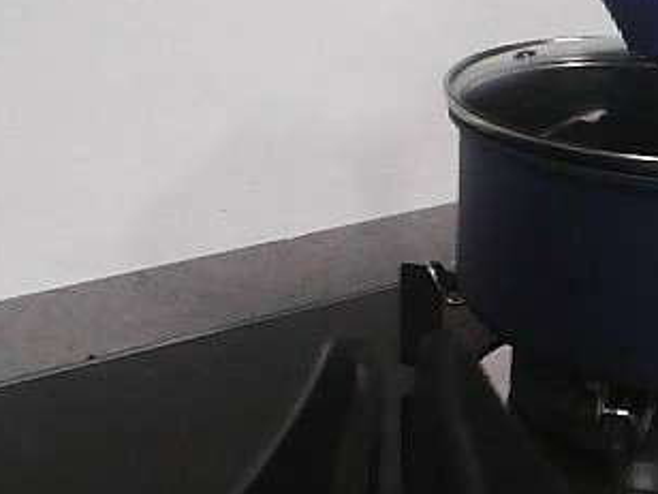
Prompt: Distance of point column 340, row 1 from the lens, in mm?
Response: 615

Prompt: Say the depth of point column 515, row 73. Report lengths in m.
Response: 0.400

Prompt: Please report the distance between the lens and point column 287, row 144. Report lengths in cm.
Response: 63.5

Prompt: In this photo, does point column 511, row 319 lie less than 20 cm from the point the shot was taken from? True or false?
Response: false

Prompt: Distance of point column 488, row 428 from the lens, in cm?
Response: 9.4

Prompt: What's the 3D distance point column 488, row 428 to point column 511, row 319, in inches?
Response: 11.3

